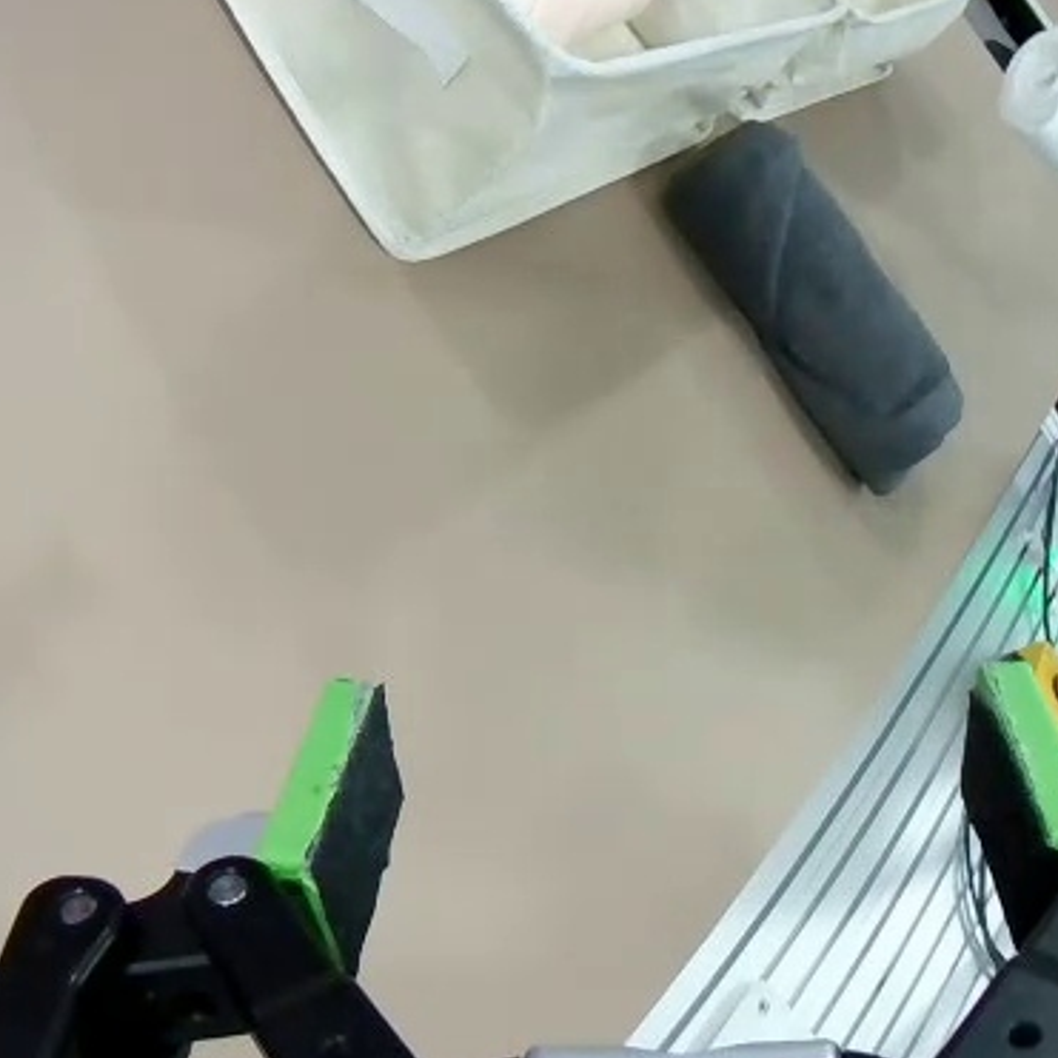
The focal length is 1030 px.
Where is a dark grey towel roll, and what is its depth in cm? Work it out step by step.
Position in the image: (765, 226)
Edge pixels: (712, 151), (925, 454)
Span in the image = sqrt((925 - 712)^2 + (454 - 151)^2) = 370 px
Actual span: about 20.3 cm
Depth = focal length * actual span / span in the image = 1030 * 20.3 / 370 = 56.5 cm
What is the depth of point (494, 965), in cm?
34.2
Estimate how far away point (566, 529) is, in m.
0.45
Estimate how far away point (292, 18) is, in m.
0.42
